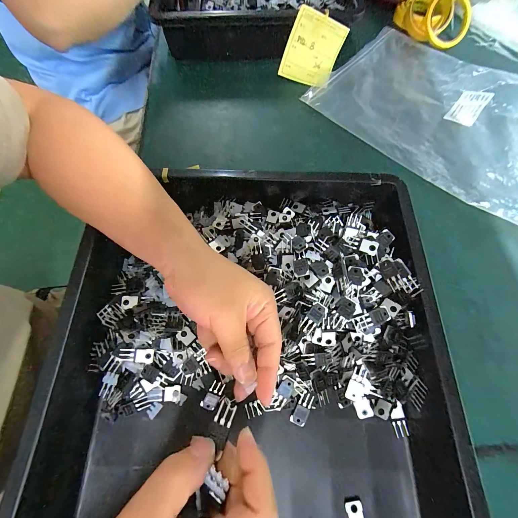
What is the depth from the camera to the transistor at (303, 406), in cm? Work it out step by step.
Edge pixels: (311, 393), (295, 424)
Physical size across the line of sight ≈ 3.9 cm
Apparent size = √((311 − 295)² + (424 − 393)²) = 35 px
Focal length ≈ 250 px
Depth = focal length × physical size / apparent size = 250 × 3.9 / 35 = 27.9 cm
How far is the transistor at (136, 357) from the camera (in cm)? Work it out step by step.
Edge pixels: (118, 355), (153, 355)
Physical size across the line of sight ≈ 3.8 cm
Apparent size = 153 − 118 = 35 px
Depth = focal length × physical size / apparent size = 250 × 3.8 / 35 = 27.1 cm
